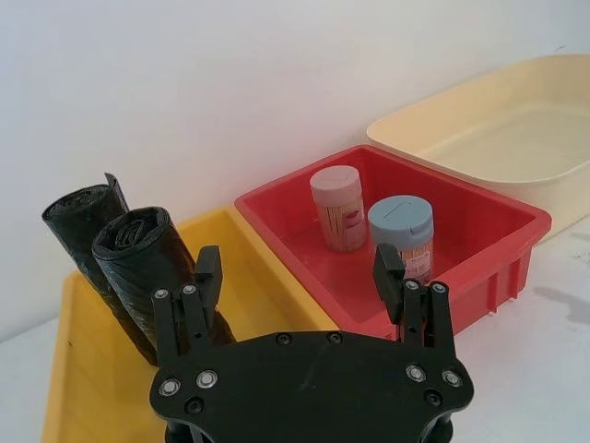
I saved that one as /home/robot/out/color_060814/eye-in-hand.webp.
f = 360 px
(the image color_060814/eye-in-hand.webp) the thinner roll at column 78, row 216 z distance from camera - 23.6cm.
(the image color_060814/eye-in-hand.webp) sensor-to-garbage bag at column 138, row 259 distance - 17.2cm.
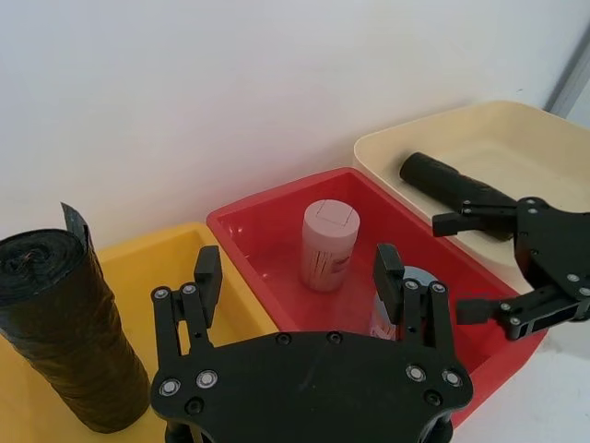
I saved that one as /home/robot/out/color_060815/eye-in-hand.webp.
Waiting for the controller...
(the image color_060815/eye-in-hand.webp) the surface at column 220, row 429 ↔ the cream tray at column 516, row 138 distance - 68.6cm.
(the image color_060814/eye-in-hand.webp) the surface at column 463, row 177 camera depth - 33.0cm.
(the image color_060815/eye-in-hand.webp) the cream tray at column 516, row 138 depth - 61.6cm.
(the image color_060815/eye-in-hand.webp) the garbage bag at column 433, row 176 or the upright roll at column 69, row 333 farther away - The garbage bag.
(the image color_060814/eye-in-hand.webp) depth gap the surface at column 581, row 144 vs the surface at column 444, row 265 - 14.0cm.
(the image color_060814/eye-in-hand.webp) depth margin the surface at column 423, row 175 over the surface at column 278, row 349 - 25.2cm.
